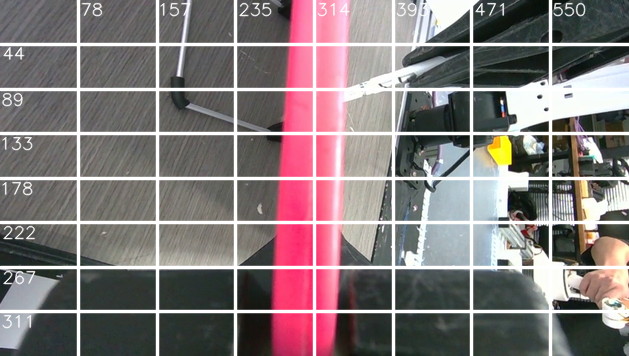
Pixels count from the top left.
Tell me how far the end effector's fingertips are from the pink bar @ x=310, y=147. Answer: 107 millimetres
